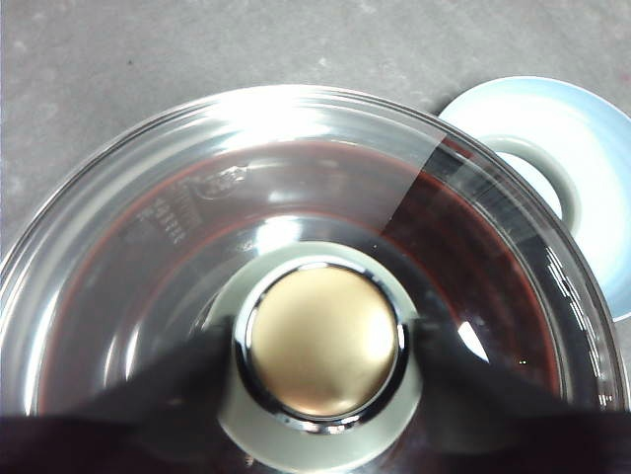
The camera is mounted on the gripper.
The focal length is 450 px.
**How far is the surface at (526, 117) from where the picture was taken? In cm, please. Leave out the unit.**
37.2

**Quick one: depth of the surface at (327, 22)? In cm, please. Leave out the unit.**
39.6

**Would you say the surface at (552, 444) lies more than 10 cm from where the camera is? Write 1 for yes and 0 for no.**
0

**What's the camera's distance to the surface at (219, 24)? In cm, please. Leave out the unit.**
38.5

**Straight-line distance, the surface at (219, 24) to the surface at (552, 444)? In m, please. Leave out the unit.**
0.403

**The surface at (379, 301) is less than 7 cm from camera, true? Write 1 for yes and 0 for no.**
0

